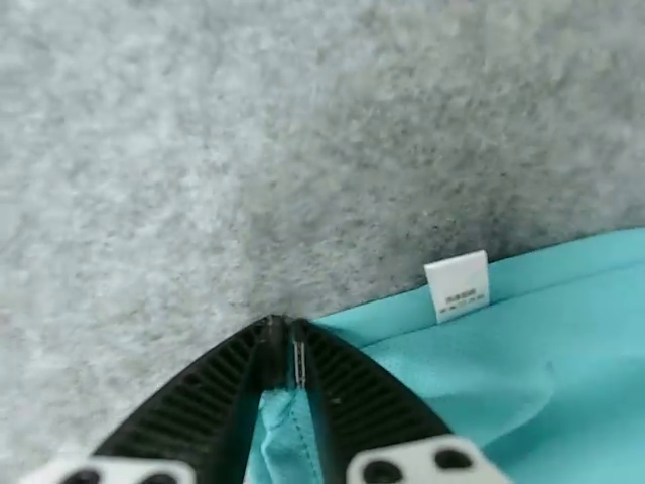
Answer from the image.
Which has the lower depth value, the surface at 105,130 or the surface at 182,342? the surface at 105,130
What distance separates the surface at 300,180 from the camera? 4.1 inches
How far is the surface at 300,180 away from the surface at 177,409? 2.1 inches
distance the surface at 105,130 and the surface at 268,424 3.3 inches
What's the camera's distance to the surface at 177,409? 3.5 inches
Report the depth value at the surface at 268,424. 4.8 inches
How far away does the surface at 280,131 sit from the point where this was shot? 3.9 inches
